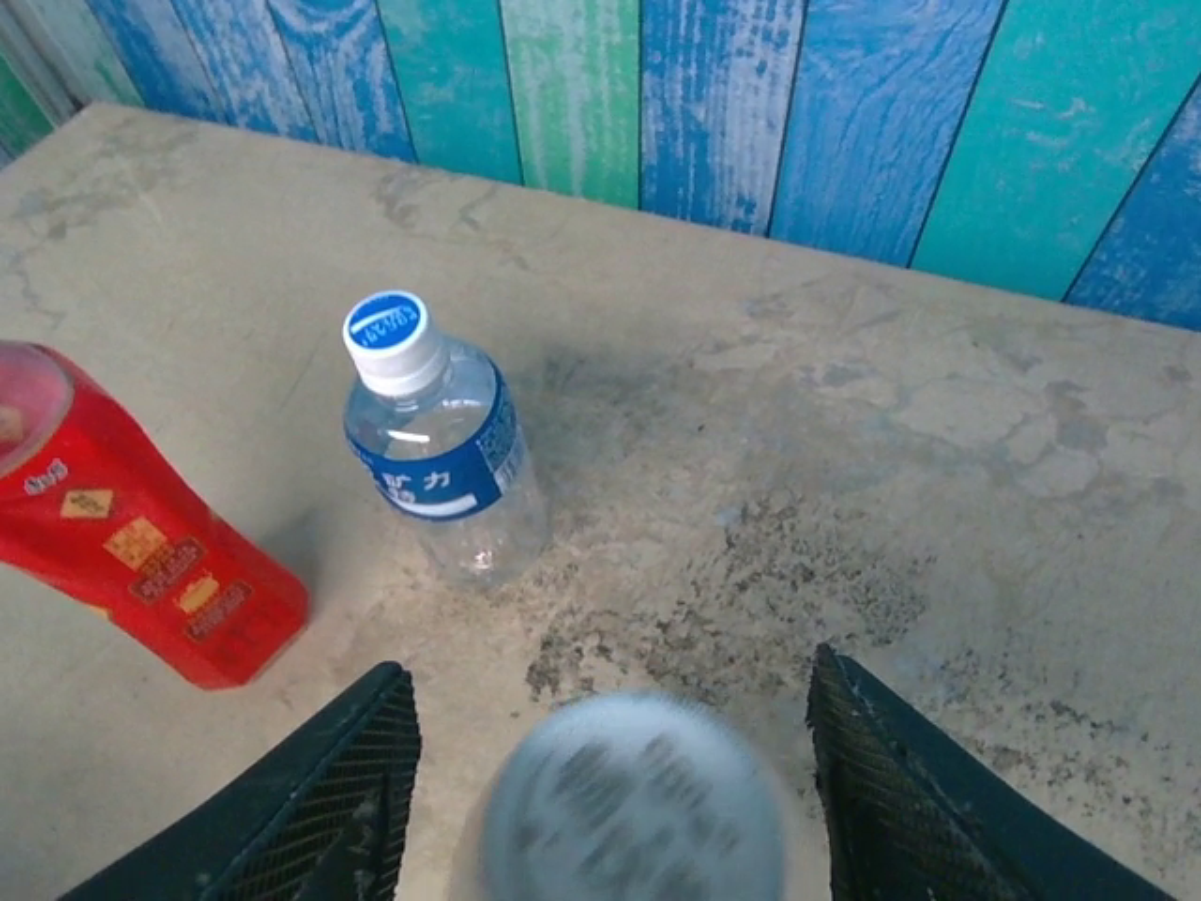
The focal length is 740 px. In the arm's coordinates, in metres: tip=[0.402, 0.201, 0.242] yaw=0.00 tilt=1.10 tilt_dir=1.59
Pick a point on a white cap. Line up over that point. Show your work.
White cap: pixel (395, 342)
Where the gripper would land: (643, 876)
Offset right in the image ≈ -0.073 m
Offset up in the image ≈ 0.138 m
Image right, in the arm's axes = (cos(yaw), sin(yaw)) = (cos(0.00), sin(0.00)) = (1.000, 0.000)
Image up, in the arm's axes = (-sin(yaw), cos(yaw)) = (0.000, 1.000)
Move = offset right × image right + offset up × image up = -0.073 × (1.000, 0.000) + 0.138 × (0.000, 1.000) = (-0.073, 0.138) m
Goal = tip + move = (0.402, 0.201) + (-0.073, 0.138) = (0.329, 0.339) m
Distance to move = √((-0.073)² + 0.138²) = 0.156 m
Lined up before the move (within 0.02 m)? 0.156 ≥ 0.02, so no
